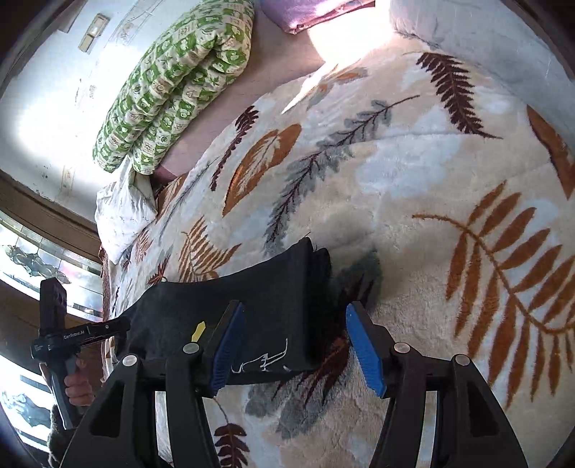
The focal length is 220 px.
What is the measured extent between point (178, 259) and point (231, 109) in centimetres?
35.3

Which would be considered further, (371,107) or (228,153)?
(228,153)

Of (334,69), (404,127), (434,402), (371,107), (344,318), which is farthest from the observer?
(334,69)

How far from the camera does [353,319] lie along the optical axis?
4.05 inches

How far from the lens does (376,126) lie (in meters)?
0.198

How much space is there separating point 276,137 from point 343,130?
12.6 centimetres

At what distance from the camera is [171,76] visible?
26.3 cm

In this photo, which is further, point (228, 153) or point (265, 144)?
point (228, 153)

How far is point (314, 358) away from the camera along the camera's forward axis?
5.98 inches

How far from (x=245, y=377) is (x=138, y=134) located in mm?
529

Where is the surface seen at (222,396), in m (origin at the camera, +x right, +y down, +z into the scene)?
(-0.075, 0.158, 0.187)

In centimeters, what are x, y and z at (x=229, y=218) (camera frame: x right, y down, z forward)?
(-8.9, -4.0, 30.2)

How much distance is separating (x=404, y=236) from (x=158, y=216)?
2.087 ft

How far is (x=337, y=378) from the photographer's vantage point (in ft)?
0.440

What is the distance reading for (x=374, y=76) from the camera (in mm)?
231

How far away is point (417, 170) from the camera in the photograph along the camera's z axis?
154mm

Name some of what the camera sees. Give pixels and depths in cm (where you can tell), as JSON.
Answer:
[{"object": "white wall", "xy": [47, 107]}, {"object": "quilt", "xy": [176, 83], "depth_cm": 28.9}]

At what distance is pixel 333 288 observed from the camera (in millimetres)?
168
